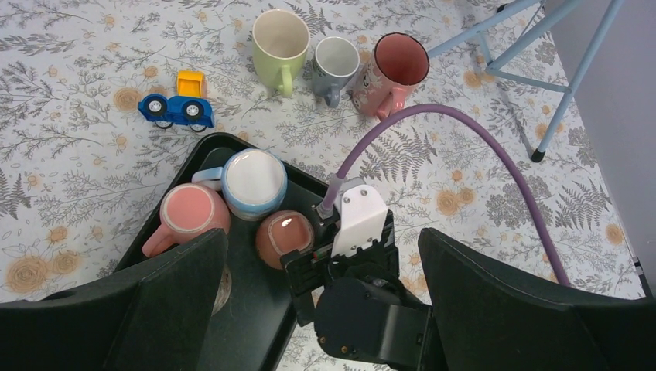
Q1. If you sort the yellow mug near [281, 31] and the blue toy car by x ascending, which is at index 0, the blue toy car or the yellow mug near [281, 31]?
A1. the blue toy car

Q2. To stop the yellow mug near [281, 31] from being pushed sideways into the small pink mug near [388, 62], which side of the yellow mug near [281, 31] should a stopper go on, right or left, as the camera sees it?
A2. right

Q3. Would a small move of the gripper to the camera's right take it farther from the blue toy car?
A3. yes

